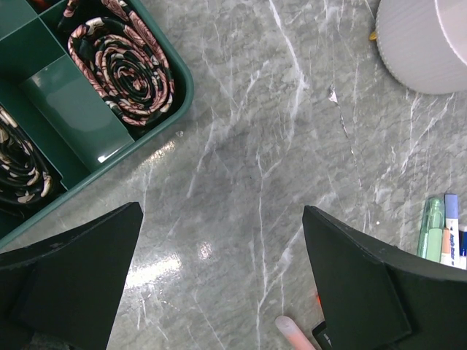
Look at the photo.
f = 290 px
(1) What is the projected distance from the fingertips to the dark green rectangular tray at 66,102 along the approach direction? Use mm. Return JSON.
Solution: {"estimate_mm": 144}
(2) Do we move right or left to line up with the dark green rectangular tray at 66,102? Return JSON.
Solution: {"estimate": "left"}
